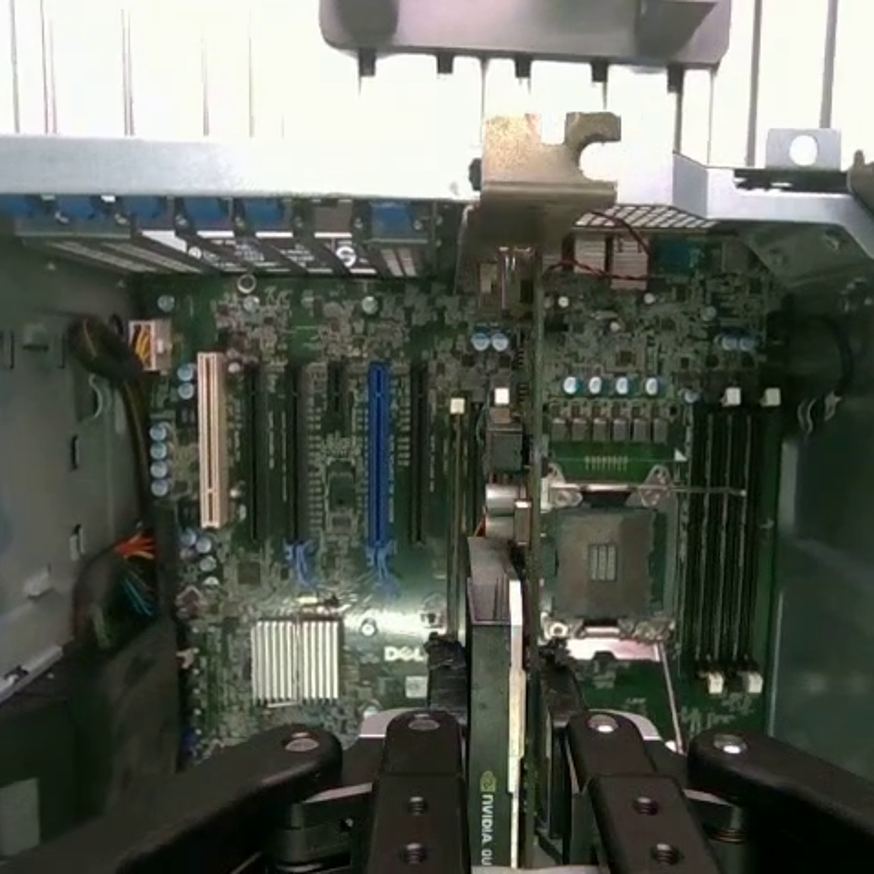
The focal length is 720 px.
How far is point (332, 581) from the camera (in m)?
0.371
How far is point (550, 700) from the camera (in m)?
0.124
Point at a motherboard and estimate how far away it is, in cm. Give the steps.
Location: (327, 411)
Endpoints: (162, 510), (773, 478)
Apparent size = sqrt((773 - 162)^2 + (510 - 478)^2) = 612 px
Physical size ≈ 31.2 cm
Distance = focal length * physical size / apparent size = 720 * 31.2 / 612 = 36.7 cm
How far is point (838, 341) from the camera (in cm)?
31.2
